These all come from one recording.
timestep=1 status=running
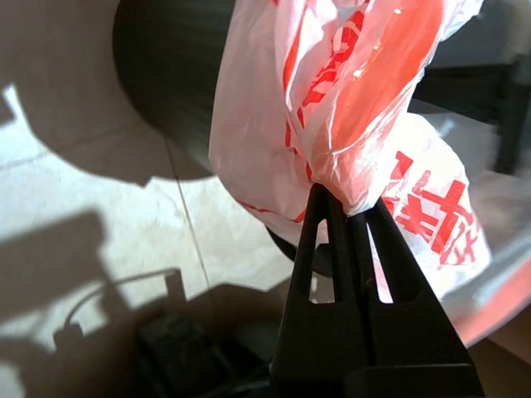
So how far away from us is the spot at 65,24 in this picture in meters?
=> 0.360
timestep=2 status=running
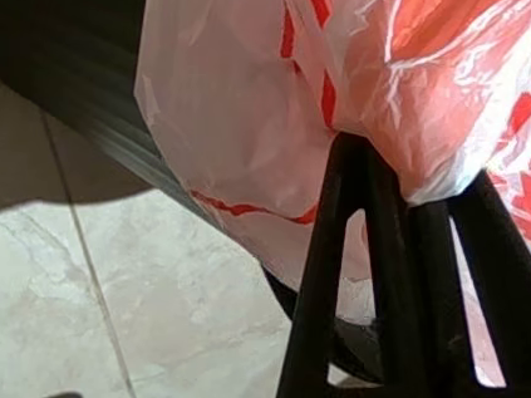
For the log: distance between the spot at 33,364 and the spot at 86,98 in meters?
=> 0.227
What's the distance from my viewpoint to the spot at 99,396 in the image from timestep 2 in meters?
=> 0.531
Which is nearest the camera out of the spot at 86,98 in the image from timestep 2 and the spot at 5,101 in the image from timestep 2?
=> spot at 86,98 in the image from timestep 2
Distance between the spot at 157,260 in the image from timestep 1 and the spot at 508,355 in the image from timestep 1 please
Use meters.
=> 1.120
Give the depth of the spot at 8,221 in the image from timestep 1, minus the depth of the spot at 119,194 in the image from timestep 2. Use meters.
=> -0.109
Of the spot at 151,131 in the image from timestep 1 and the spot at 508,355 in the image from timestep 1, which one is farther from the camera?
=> spot at 508,355 in the image from timestep 1
